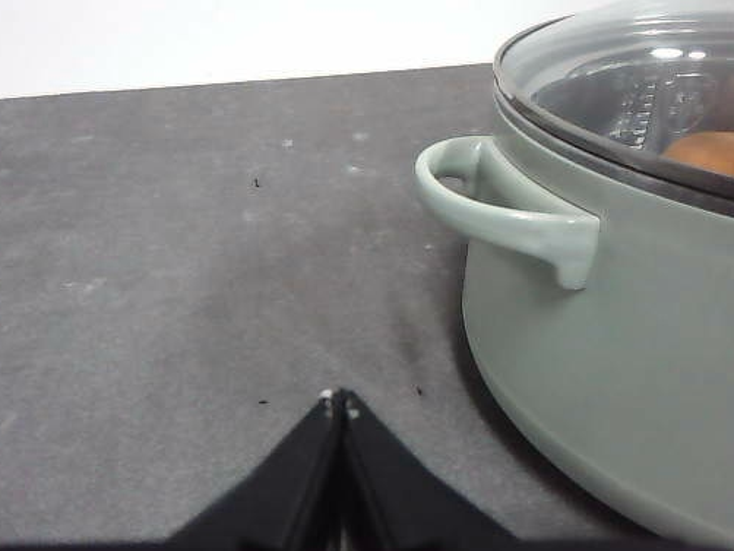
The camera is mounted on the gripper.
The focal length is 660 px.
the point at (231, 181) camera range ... 50.8 centimetres
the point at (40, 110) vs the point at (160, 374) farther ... The point at (40, 110)
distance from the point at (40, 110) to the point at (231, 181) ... 30.0 centimetres
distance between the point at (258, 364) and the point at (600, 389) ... 17.1 centimetres
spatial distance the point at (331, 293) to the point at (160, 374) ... 10.6 centimetres
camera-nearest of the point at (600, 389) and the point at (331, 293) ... The point at (600, 389)
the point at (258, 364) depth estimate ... 32.8 centimetres
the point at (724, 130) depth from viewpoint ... 32.2 centimetres
